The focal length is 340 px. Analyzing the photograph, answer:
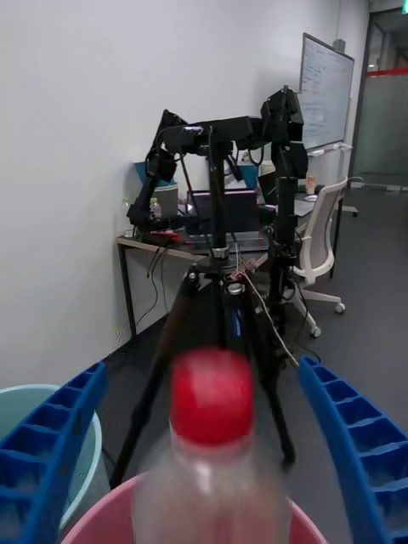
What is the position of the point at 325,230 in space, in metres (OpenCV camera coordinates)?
(0.794, -0.279, 2.110)

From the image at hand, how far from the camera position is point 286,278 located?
0.658 metres

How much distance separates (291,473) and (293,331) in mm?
974

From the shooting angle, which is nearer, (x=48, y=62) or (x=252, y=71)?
(x=48, y=62)

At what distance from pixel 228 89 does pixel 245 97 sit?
0.254 metres

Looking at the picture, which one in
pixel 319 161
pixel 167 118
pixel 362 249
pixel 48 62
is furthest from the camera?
pixel 319 161

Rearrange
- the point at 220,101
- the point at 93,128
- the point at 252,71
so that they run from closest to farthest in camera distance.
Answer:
the point at 93,128, the point at 220,101, the point at 252,71

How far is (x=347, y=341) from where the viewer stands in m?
2.000

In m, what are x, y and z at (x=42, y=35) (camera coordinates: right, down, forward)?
(-0.609, -0.922, 1.266)

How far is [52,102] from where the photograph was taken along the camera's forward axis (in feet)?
4.441

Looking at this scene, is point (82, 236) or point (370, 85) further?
point (370, 85)

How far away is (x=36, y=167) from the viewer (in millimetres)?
1363

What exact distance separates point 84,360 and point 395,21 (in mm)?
6412

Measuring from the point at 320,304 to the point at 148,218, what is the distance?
1.902 meters

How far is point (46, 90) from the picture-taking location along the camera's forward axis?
1.324m

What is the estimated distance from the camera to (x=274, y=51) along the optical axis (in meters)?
2.777

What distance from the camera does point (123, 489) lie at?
0.716 ft

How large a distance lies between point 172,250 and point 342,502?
118.6 cm

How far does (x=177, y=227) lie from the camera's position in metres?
1.001

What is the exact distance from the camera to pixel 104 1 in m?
1.447

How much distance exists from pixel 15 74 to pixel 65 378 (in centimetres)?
137.5

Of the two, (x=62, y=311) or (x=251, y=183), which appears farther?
(x=251, y=183)

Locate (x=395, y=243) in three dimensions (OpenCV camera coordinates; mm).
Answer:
(2000, -321, 3392)
